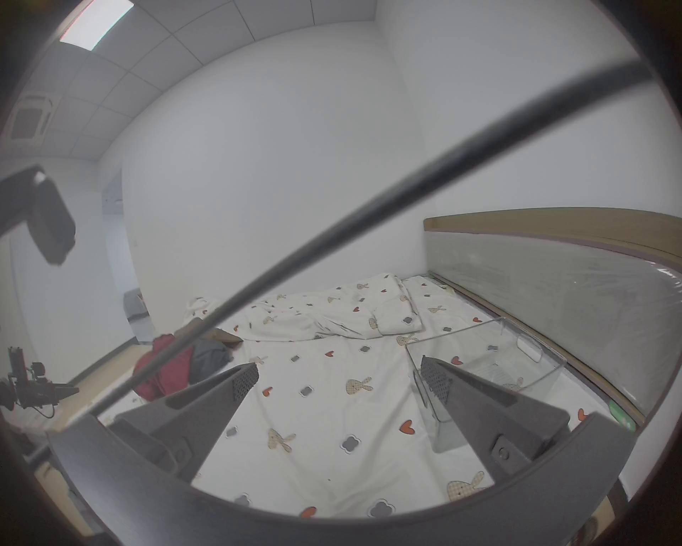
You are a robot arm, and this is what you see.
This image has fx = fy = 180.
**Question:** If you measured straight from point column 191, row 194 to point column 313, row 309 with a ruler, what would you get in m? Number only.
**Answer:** 1.419

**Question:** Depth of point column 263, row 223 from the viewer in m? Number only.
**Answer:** 1.281

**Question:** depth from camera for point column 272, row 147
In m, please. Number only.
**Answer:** 1.149

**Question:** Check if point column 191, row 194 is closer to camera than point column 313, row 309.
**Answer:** nope

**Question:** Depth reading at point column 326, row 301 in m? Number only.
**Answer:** 1.084

